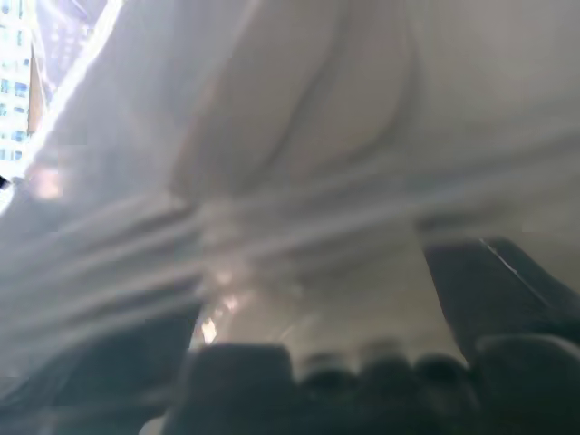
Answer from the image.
Input: How distant is the spot at [262, 130] from the spot at [203, 188]? Give it in cm.
Output: 3.8
Input: how far away is the spot at [262, 130] from the camera in this shot
Give it in cm.
Output: 14.7
Input: I want to know how far the spot at [203, 188] is from the camera. Give it in cm.
Output: 16.0
